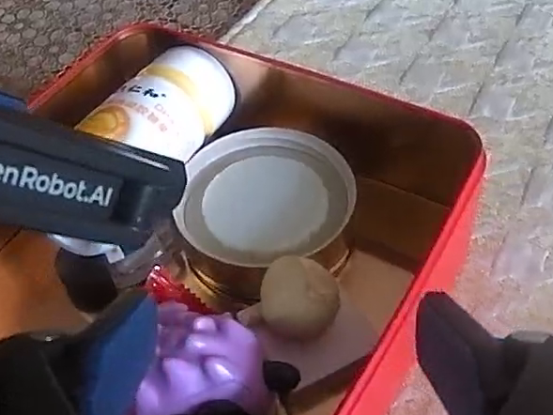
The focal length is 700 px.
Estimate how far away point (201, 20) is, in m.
0.45
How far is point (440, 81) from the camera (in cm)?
38.1
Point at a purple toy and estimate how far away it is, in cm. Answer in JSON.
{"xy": [197, 366], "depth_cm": 20.7}
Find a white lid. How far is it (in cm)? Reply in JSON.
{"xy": [268, 207], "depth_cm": 28.7}
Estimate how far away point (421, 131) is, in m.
0.28
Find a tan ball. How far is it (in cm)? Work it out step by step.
Position in the image: (300, 296)
Edge pixels: (275, 337), (319, 264)
Apparent size = √((319 - 275)² + (337 - 264)²) = 85 px
Physical size ≈ 3.0 cm
Depth = focal length · physical size / apparent size = 700 · 3.0 / 85 = 24.7 cm
